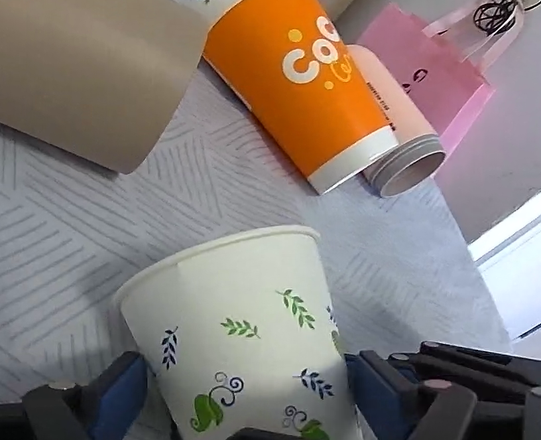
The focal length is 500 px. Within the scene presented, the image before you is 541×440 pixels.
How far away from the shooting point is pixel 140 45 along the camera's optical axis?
160 millimetres

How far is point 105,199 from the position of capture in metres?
0.20

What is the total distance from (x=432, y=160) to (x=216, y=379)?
27.5 centimetres

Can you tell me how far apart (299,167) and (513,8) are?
74.9 centimetres

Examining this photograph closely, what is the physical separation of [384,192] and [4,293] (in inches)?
10.82

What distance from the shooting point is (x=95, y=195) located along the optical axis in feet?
0.64

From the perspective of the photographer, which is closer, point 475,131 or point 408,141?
point 408,141

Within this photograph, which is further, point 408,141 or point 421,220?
point 421,220

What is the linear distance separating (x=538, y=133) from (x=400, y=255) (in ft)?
1.99

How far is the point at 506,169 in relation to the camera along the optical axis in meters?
0.81

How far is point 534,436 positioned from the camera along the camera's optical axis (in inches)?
2.90

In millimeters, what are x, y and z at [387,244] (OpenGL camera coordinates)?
(78, -16, -325)

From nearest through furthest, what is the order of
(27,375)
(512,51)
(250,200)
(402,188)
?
1. (27,375)
2. (250,200)
3. (402,188)
4. (512,51)

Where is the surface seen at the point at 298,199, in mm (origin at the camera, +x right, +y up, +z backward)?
(16, 12, -285)

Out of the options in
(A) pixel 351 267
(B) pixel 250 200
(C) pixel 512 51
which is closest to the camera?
(B) pixel 250 200

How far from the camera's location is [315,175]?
0.28 meters

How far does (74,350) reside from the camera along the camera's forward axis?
0.498 ft

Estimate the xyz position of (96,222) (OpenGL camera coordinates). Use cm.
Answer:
(-6.9, -0.1, -18.8)

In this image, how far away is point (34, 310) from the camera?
0.15 meters

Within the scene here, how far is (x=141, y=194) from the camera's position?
8.34 inches

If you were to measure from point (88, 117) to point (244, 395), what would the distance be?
0.11m

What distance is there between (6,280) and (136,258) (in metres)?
0.06

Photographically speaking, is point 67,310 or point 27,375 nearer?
point 27,375
